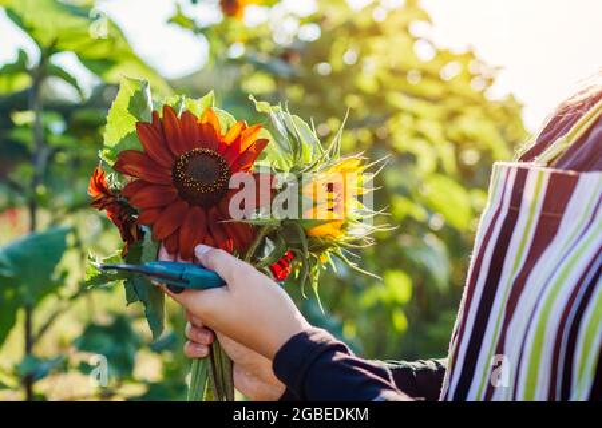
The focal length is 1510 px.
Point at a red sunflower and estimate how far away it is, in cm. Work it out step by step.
Pixel: (189, 179)
Edges: (185, 111), (191, 257)
Apparent size = sqrt((191 - 185)^2 + (257 - 111)^2) = 146 px
Physical size: about 13.9 cm
Distance from the camera = focal length * physical size / apparent size = 1510 * 13.9 / 146 = 143.8 cm
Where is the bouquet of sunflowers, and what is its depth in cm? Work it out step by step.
Pixel: (224, 199)
Edges: (92, 178), (384, 226)
Apparent size = sqrt((384 - 92)^2 + (226 - 178)^2) = 296 px
Physical size: about 28.4 cm
Distance from the camera = focal length * physical size / apparent size = 1510 * 28.4 / 296 = 144.9 cm
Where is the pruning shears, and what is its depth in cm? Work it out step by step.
Pixel: (173, 274)
Edges: (96, 265), (225, 282)
Apparent size = sqrt((225 - 96)^2 + (282 - 265)^2) = 130 px
Physical size: about 11.8 cm
Distance from the camera = focal length * physical size / apparent size = 1510 * 11.8 / 130 = 137.1 cm
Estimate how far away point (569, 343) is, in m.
1.306
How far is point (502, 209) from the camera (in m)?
1.376
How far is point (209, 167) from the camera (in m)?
1.433
